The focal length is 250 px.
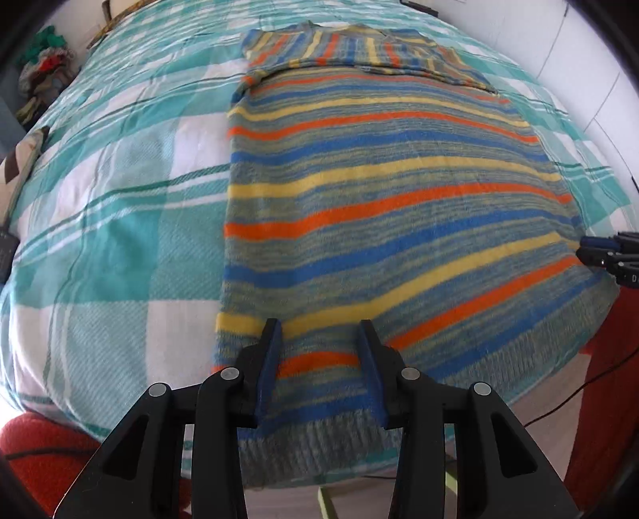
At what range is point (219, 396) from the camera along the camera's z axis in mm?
64

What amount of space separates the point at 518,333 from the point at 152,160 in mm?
283

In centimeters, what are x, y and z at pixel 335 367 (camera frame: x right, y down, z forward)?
(0.8, 4.6, 10.2)

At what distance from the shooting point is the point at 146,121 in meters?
0.181

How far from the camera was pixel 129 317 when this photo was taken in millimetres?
104

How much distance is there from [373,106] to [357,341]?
185 millimetres

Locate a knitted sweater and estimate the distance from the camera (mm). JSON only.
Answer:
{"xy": [380, 180], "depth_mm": 142}

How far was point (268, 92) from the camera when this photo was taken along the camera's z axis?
0.616 feet

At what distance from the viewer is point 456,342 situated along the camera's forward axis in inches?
3.95

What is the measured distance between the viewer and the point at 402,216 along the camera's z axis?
0.131m

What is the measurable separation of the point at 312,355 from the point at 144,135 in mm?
235

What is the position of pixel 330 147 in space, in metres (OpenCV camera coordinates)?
(0.010, -0.080, 0.155)

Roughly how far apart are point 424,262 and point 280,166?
0.347 ft

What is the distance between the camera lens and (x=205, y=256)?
0.408 feet

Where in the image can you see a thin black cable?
(565,401)

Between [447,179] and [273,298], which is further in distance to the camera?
[447,179]

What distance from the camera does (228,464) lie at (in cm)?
4.2

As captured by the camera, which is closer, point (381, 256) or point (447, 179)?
point (381, 256)

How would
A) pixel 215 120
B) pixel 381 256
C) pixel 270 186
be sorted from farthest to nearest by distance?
1. pixel 215 120
2. pixel 270 186
3. pixel 381 256
